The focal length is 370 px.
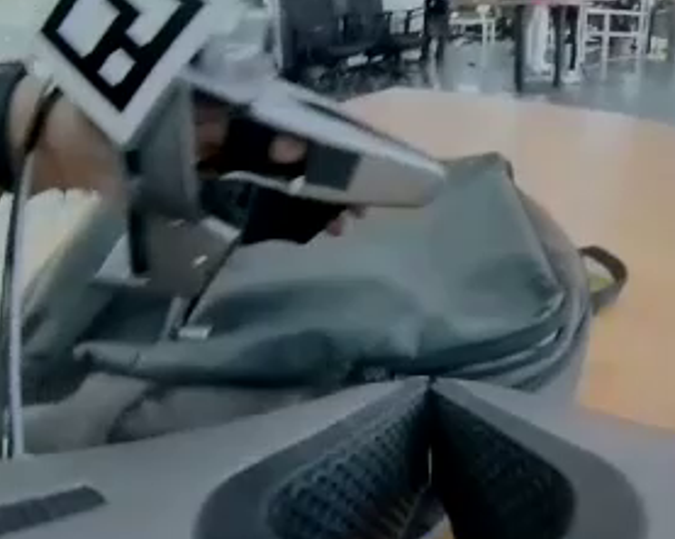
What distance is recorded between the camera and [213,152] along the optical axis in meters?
0.15

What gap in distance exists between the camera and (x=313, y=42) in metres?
3.23

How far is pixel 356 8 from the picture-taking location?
321.9 cm

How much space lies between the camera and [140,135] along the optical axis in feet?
0.43

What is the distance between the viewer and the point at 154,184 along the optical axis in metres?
0.14

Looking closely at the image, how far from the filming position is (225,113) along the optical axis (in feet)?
0.44

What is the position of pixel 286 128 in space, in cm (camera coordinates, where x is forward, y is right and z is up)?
(14.1, -2.2, 5.5)

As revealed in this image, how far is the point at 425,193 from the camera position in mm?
170

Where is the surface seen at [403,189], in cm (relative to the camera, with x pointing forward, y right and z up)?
(16.7, 3.0, 3.7)

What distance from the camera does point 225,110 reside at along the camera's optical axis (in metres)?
0.13

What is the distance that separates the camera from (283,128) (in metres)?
0.14
